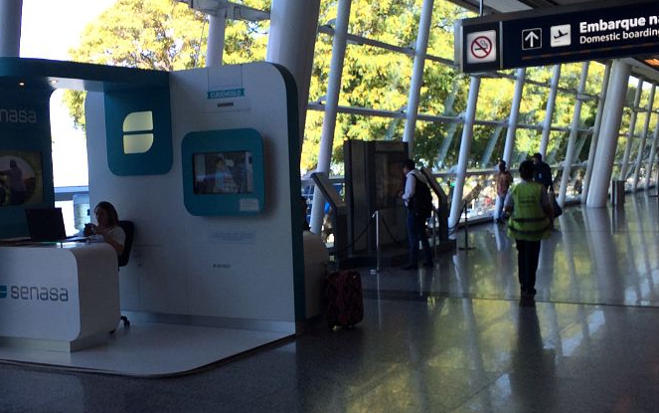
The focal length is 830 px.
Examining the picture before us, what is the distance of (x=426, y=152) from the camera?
659 inches

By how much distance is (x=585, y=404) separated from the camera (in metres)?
5.05

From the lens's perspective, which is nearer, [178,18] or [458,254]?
[178,18]

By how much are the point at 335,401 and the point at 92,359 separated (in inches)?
94.3

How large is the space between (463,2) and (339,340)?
1129 centimetres

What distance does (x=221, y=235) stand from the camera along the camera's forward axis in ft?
25.9

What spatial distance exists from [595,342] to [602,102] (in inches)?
814

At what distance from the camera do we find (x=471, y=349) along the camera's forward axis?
6.60m

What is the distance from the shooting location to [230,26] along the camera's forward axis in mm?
10850

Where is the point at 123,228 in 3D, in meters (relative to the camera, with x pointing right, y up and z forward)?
(-2.04, -0.22, 8.25)

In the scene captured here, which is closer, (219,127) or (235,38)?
(219,127)

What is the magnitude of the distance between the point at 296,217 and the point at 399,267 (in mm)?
4688

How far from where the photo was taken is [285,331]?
760cm

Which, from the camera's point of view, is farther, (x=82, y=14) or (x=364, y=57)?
(x=364, y=57)

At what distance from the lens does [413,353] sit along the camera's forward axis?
258 inches

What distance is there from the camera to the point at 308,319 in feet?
25.5

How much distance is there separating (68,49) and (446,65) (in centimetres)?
946

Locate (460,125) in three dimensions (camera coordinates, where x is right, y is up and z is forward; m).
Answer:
(2.86, 1.76, 18.09)

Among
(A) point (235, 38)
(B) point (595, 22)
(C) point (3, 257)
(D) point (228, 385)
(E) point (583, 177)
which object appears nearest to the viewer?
(D) point (228, 385)

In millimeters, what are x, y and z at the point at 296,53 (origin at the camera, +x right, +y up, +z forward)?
(-417, 1943, 10479)

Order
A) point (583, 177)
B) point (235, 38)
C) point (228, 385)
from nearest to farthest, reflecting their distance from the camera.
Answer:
point (228, 385) < point (235, 38) < point (583, 177)

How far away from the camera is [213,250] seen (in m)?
7.97

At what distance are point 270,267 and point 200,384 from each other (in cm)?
189
